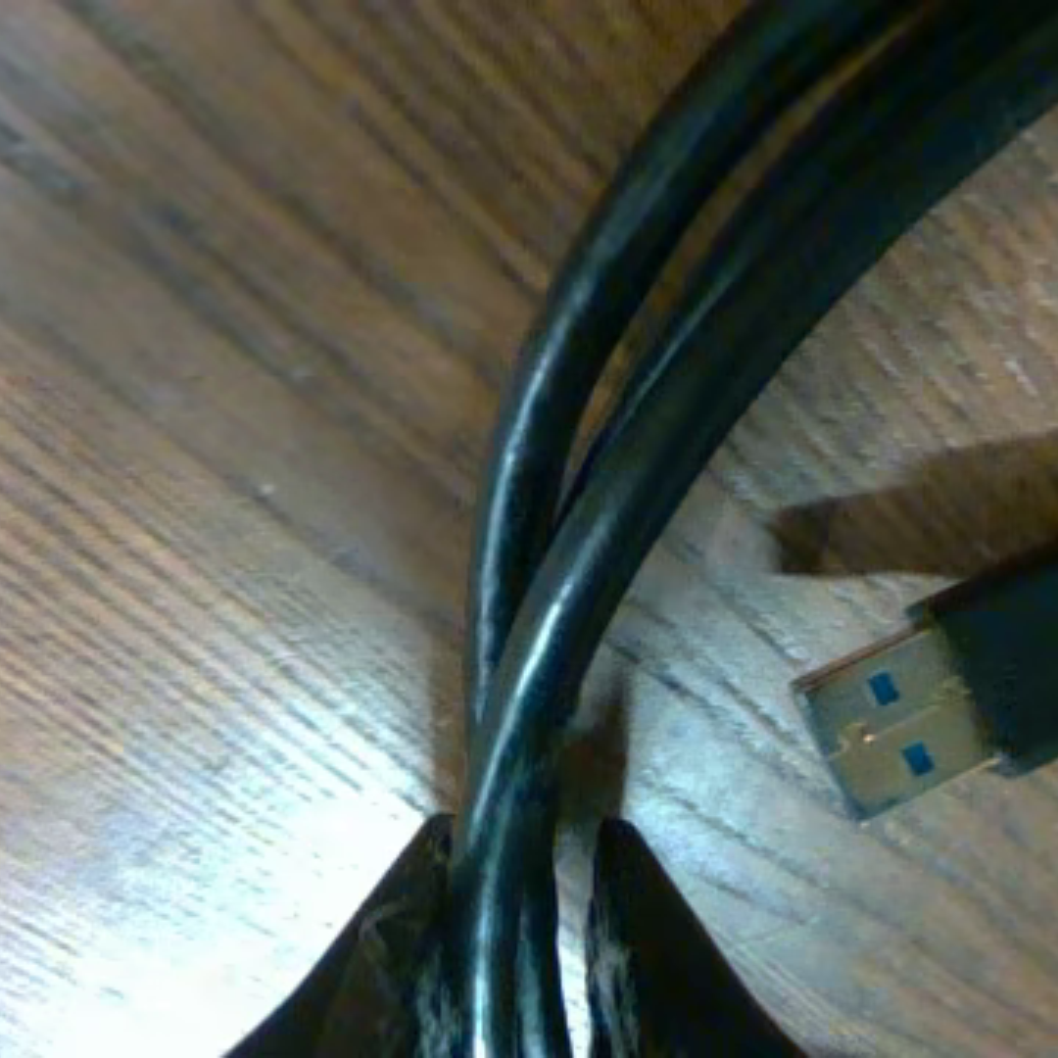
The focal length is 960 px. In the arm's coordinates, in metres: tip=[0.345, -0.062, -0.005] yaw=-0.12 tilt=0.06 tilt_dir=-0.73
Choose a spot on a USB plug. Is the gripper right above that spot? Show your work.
USB plug: at (988, 692)
Where the gripper would land: (539, 868)
Error right in the picture ≈ 0.041 m
Error up in the picture ≈ 0.023 m
Picture right, in the arm's axes = (cos(yaw), sin(yaw)) = (cos(-0.12), sin(-0.12)) = (0.993, -0.120)
Picture up, in the arm's axes = (-sin(yaw), cos(yaw)) = (0.120, 0.993)
Move = error right × picture right + error up × picture up = 0.041 × (0.993, -0.120) + 0.023 × (0.120, 0.993) = (0.043, 0.018) m
Goal = tip + move = (0.345, -0.062) + (0.043, 0.018) = (0.388, -0.044) m
Distance to move = √(0.043² + 0.018²) = 0.047 m
Lined up (within 0.02 m)? 0.047 ≥ 0.02, so no
